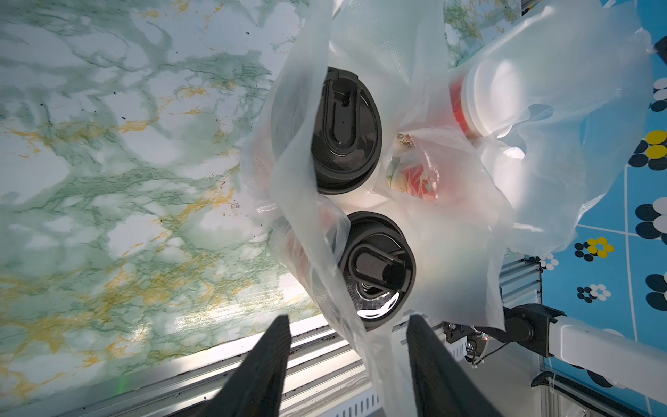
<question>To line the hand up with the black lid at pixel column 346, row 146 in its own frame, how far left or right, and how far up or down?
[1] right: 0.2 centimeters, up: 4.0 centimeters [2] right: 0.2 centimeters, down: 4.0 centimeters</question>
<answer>1</answer>
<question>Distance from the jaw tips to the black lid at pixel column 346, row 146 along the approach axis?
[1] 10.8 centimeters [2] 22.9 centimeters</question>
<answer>1</answer>
